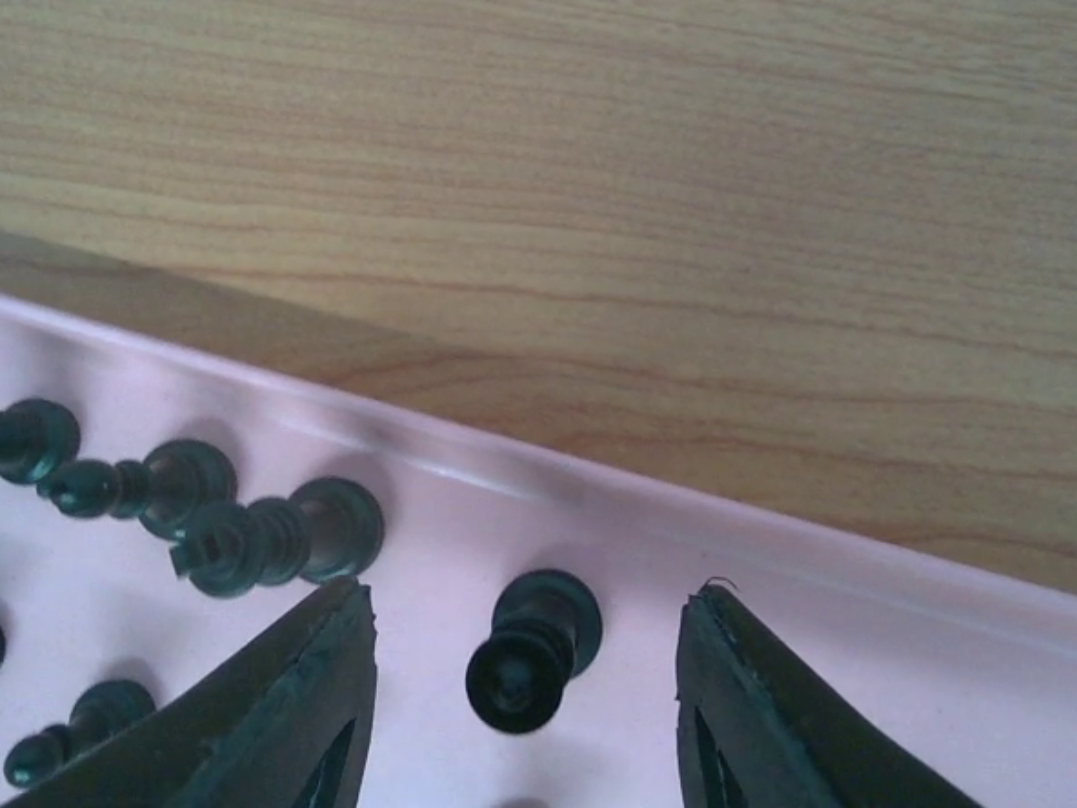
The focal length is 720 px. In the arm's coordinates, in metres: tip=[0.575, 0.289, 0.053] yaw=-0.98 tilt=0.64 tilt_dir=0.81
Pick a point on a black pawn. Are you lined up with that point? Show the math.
Black pawn: pixel (28, 439)
Spot straight below the gripper: (532, 622)
Error right in the picture ≈ -0.102 m
Error up in the picture ≈ 0.027 m
Picture right, in the arm's axes = (cos(yaw), sin(yaw)) = (cos(-0.98), sin(-0.98)) = (0.557, -0.830)
Picture up, in the arm's axes = (-sin(yaw), cos(yaw)) = (0.830, 0.557)
Move = error right × picture right + error up × picture up = -0.102 × (0.557, -0.830) + 0.027 × (0.830, 0.557) = (-0.034, 0.100) m
Target = tip + move = (0.575, 0.289) + (-0.034, 0.100) = (0.541, 0.389) m
Length of the move = √((-0.034)² + 0.100²) = 0.106 m
Lined up (within 0.02 m)? 0.106 ≥ 0.02, so no
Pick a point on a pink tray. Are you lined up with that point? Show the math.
Pink tray: pixel (979, 666)
Spot straight below the gripper: (532, 622)
Error right in the picture ≈ 0.067 m
Error up in the picture ≈ -0.010 m
Picture right, in the arm's axes = (cos(yaw), sin(yaw)) = (cos(-0.98), sin(-0.98)) = (0.557, -0.830)
Picture up, in the arm's axes = (-sin(yaw), cos(yaw)) = (0.830, 0.557)
Move = error right × picture right + error up × picture up = 0.067 × (0.557, -0.830) + (-0.010) × (0.830, 0.557) = (0.029, -0.061) m
Target = tip + move = (0.575, 0.289) + (0.029, -0.061) = (0.604, 0.228) m
Length of the move = √(0.029² + (-0.061)²) = 0.068 m
Lined up (within 0.02 m)? 0.068 ≥ 0.02, so no
